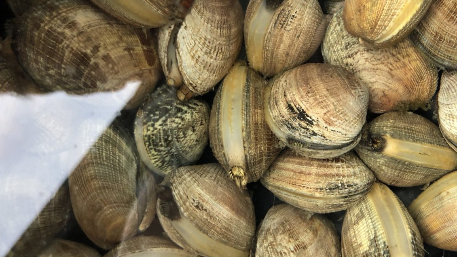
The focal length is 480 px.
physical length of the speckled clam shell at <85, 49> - 4.9 centimeters
